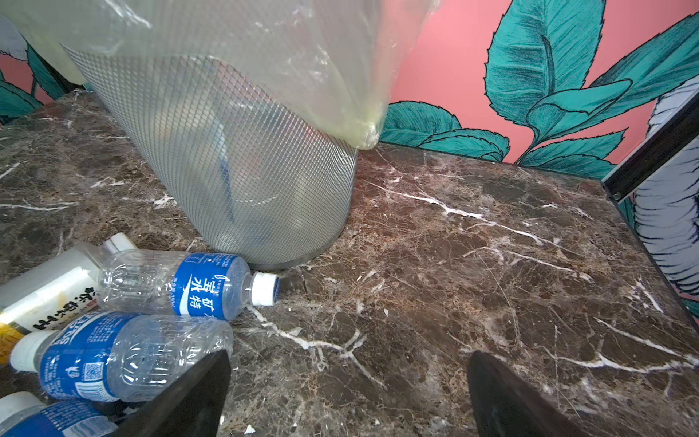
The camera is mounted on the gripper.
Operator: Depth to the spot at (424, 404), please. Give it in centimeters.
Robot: about 22.9 cm
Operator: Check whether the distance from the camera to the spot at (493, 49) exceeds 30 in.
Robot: nope
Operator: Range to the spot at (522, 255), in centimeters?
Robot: about 34.0 cm
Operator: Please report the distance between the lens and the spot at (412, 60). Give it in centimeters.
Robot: about 42.4 cm
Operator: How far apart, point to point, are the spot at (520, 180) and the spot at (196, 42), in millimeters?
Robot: about 500 mm
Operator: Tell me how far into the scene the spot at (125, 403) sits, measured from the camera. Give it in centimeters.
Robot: about 21.8 cm
